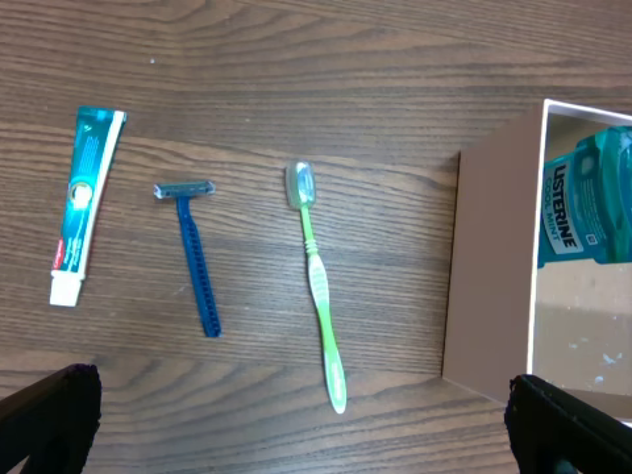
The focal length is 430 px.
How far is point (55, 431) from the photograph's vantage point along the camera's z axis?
0.08 m

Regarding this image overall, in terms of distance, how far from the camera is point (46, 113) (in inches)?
12.04

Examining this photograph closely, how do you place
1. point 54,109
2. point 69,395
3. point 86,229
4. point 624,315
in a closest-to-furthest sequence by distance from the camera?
1. point 69,395
2. point 86,229
3. point 54,109
4. point 624,315

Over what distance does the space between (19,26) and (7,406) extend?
0.35 metres

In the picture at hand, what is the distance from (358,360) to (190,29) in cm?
28.8

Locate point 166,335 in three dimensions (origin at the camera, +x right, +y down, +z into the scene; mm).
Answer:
(-107, 70, 302)

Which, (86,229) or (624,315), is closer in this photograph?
(86,229)

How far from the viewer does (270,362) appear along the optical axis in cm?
31.3

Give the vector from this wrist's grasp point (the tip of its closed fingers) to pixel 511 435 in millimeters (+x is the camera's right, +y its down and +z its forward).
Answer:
(48, 10, 1)

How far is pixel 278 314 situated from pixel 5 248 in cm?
19.8

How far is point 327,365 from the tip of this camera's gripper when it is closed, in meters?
0.23

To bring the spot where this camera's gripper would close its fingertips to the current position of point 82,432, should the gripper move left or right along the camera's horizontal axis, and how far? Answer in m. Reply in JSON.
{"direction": "left", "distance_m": 0.045}

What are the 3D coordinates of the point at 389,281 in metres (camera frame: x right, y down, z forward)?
(0.057, 0.034, 0.336)

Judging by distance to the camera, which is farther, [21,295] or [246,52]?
[246,52]

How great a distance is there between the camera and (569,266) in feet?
1.19

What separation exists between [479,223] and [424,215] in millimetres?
48

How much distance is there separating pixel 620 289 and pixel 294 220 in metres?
0.28

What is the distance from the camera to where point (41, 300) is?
290 millimetres

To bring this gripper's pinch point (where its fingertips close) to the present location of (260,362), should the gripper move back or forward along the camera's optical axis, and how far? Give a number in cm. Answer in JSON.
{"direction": "forward", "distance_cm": 21.6}

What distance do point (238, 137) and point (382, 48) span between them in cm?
14.5

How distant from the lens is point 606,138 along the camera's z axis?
0.24m

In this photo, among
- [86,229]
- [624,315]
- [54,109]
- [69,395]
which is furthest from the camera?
[624,315]

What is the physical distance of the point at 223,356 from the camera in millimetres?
307

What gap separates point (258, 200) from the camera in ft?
1.07

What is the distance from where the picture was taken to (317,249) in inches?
12.96

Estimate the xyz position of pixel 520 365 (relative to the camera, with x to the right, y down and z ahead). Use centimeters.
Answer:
(11.7, 7.3, 24.7)

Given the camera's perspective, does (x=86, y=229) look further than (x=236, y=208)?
No
